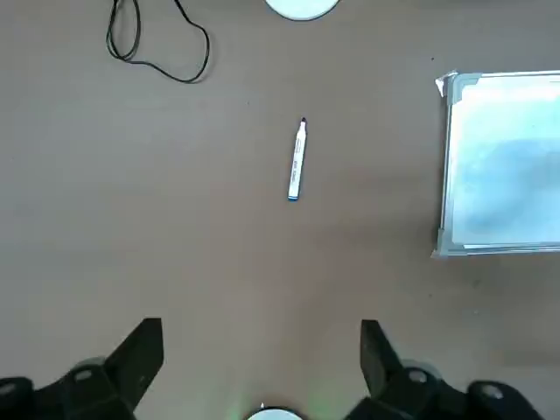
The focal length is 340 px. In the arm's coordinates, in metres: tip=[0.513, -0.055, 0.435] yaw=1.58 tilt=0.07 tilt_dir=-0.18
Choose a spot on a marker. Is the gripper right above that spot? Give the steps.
Marker: pixel (297, 160)
Where the gripper would land: (284, 195)
Error right in the image: about 0.024 m
Error up in the image: about 0.059 m
Image right, in the arm's axes = (cos(yaw), sin(yaw)) = (cos(1.58), sin(1.58)) = (-0.009, 1.000)
Image up, in the arm's axes = (-sin(yaw), cos(yaw)) = (-1.000, -0.009)
Move = error right * image right + error up * image up = 0.024 * (-0.009, 1.000) + 0.059 * (-1.000, -0.009) = (-0.059, 0.023) m
Goal = tip + move = (0.513, -0.055) + (-0.059, 0.023) = (0.454, -0.032) m
Length of the move = sqrt((-0.059)^2 + 0.023^2) = 0.063 m
Lined up (within 0.02 m)? 0.063 >= 0.02, so no
